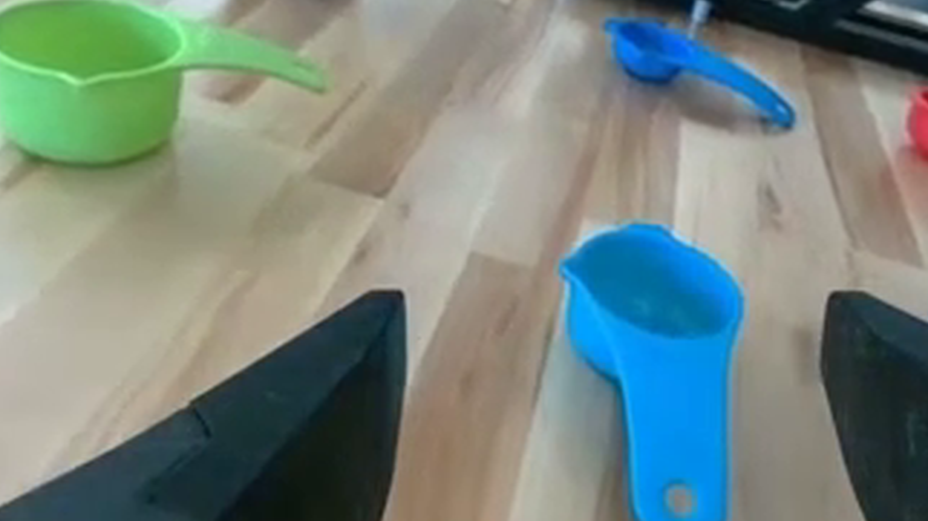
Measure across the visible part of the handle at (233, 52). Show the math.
True size ≈ 6.0 cm
Edge pixels: (182, 43), (318, 67)
Size in the image = √((318 − 182)² + (67 − 43)²) = 138 px
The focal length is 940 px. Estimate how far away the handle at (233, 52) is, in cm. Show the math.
Depth = focal length × true size ÷ size in the image = 940 × 6.0 ÷ 138 = 40.9 cm
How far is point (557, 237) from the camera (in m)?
0.426
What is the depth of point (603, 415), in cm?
33.5
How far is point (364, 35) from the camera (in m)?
0.568
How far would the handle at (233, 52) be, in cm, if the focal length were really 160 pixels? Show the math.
Depth = focal length × true size ÷ size in the image = 160 × 6.0 ÷ 138 = 7.0 cm
